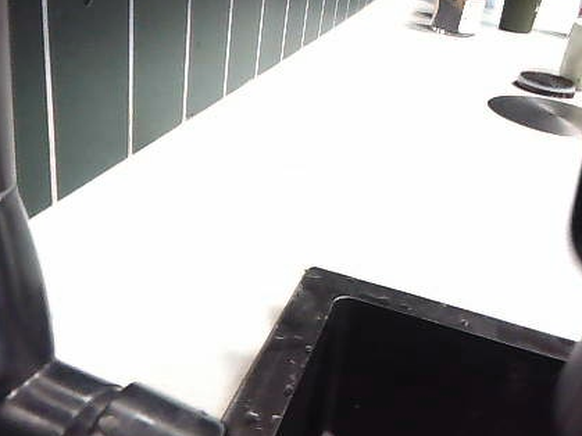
Seen from the camera, the spot at pixel x=485, y=96 lies at a depth of 849 millimeters.
The distance between the camera and the white counter seen at x=345, y=182 comes out to 547 millimeters.
In the depth comparison of the spot at pixel x=127, y=390 and the spot at pixel x=411, y=360, the closer one is the spot at pixel x=127, y=390.
In camera coordinates, the spot at pixel x=511, y=136 has a depth of 714 millimeters.
As for the spot at pixel x=22, y=21 and the spot at pixel x=314, y=368, the farther away is the spot at pixel x=314, y=368.
In this image, the depth of the spot at pixel x=527, y=378 is roughly 367 millimeters.
As the crow flies, the spot at pixel x=527, y=378 to the spot at pixel x=511, y=136 is 408 millimeters.
